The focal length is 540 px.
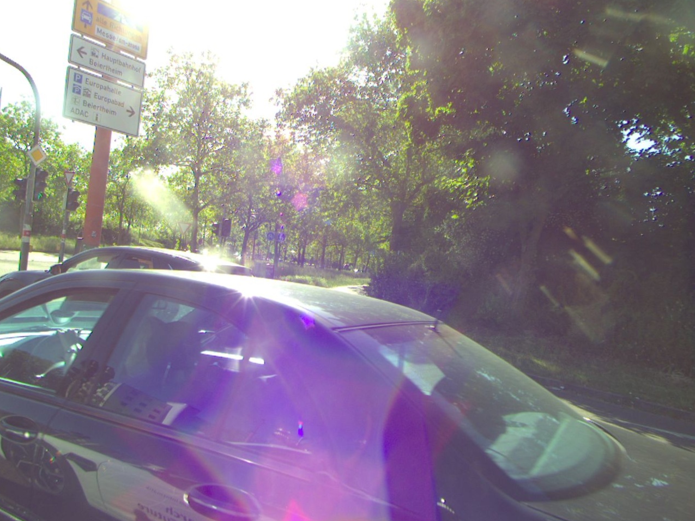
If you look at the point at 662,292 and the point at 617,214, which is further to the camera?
the point at 617,214

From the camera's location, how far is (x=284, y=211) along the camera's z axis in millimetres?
31512

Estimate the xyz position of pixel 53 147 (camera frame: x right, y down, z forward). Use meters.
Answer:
(-22.12, -8.18, 38.30)

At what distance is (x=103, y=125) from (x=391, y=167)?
73.6 ft

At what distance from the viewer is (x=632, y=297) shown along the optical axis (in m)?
13.4

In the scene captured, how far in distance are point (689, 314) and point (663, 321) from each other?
575 millimetres

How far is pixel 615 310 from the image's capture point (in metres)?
12.9

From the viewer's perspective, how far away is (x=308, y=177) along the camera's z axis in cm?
2958

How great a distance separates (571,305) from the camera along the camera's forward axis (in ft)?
46.3

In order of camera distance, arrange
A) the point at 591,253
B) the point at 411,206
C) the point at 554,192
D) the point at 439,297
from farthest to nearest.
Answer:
the point at 411,206 > the point at 591,253 > the point at 439,297 > the point at 554,192

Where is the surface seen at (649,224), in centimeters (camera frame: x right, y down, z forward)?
(830, -96, 1612)

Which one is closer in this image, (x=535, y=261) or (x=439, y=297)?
(x=535, y=261)

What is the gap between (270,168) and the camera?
3507cm

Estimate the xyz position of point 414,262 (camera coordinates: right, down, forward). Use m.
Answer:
(2.25, 0.09, 19.22)

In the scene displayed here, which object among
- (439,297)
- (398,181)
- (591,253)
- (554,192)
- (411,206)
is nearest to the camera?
(554,192)

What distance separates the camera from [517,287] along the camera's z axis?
15.3m

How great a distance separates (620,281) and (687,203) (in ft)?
7.81

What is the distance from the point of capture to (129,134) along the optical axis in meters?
13.1

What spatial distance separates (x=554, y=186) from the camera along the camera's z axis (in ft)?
40.6

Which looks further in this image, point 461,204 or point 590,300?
point 461,204

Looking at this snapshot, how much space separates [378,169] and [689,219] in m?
20.5

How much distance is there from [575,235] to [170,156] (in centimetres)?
2417

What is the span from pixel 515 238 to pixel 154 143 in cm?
2449
